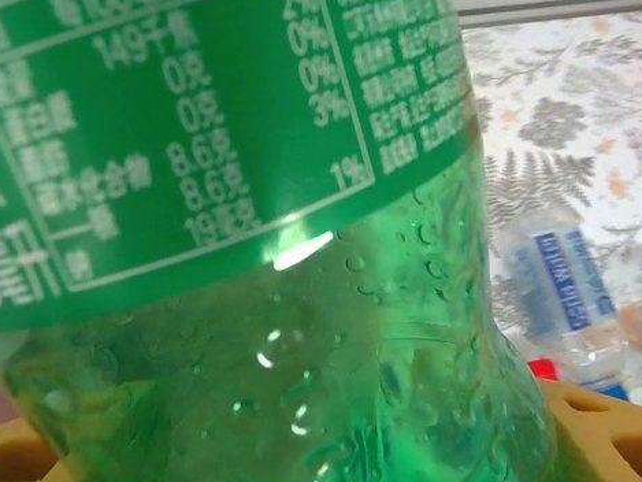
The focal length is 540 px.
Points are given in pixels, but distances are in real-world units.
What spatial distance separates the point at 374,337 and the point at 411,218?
0.014 meters

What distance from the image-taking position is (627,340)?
44.7cm

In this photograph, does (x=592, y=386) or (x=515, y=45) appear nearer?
(x=592, y=386)

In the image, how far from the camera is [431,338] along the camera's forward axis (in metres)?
0.061

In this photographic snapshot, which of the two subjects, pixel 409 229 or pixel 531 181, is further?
pixel 531 181

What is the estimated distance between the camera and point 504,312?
0.457m

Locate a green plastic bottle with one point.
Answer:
(238, 154)

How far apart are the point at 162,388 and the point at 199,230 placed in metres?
0.017

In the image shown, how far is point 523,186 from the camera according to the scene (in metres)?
0.498

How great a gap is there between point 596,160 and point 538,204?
7.9 cm

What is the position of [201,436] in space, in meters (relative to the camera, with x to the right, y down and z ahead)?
(-0.012, 0.020, 0.057)

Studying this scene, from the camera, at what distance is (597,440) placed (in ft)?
0.228

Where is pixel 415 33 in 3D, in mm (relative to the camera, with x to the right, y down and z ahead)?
(11, -23, 59)

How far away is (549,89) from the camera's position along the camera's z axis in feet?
1.754

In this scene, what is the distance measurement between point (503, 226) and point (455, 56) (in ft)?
1.449

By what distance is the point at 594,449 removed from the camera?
0.068m

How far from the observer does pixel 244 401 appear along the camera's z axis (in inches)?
2.21

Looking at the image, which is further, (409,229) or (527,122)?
(527,122)
